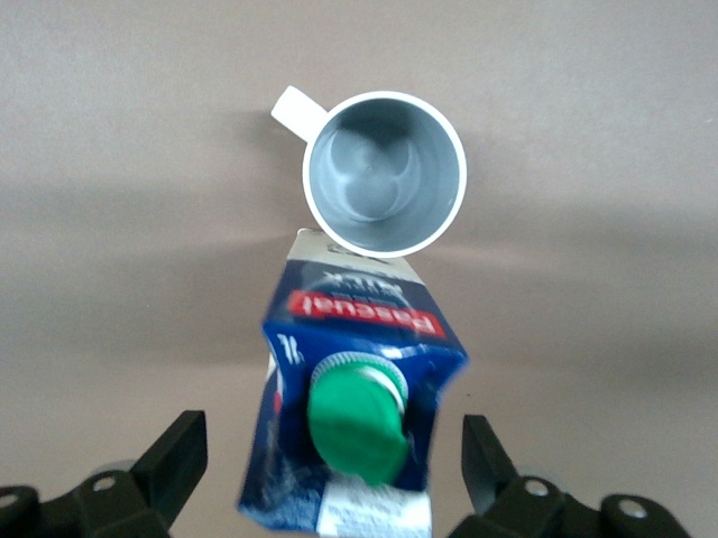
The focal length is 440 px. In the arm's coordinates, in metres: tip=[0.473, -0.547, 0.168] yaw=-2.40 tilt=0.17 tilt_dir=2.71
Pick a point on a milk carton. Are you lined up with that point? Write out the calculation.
Milk carton: at (350, 409)
Going straight down, the gripper lands at: (335, 438)
Offset right in the picture ≈ 0.006 m
Offset up in the picture ≈ 0.029 m
Picture right, in the arm's axes = (cos(yaw), sin(yaw)) = (cos(-2.40), sin(-2.40)) = (-0.737, -0.675)
Picture up, in the arm's axes = (-sin(yaw), cos(yaw)) = (0.675, -0.737)
Move = offset right × picture right + offset up × picture up = 0.006 × (-0.737, -0.675) + 0.029 × (0.675, -0.737) = (0.015, -0.025) m
Goal = tip + move = (0.473, -0.547) + (0.015, -0.025) = (0.488, -0.572) m
Distance to move = √(0.015² + (-0.025)²) = 0.029 m
Lined up (within 0.02 m)? 0.029 ≥ 0.02, so no
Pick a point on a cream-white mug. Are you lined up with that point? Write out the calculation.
Cream-white mug: at (385, 174)
Going straight down, the gripper lands at: (335, 438)
Offset right in the picture ≈ 0.040 m
Offset up in the picture ≈ 0.092 m
Picture right, in the arm's axes = (cos(yaw), sin(yaw)) = (cos(-2.40), sin(-2.40)) = (-0.737, -0.675)
Picture up, in the arm's axes = (-sin(yaw), cos(yaw)) = (0.675, -0.737)
Move = offset right × picture right + offset up × picture up = 0.040 × (-0.737, -0.675) + 0.092 × (0.675, -0.737) = (0.033, -0.095) m
Goal = tip + move = (0.473, -0.547) + (0.033, -0.095) = (0.506, -0.642) m
Distance to move = √(0.033² + (-0.095)²) = 0.101 m
Lined up (within 0.02 m)? 0.101 ≥ 0.02, so no
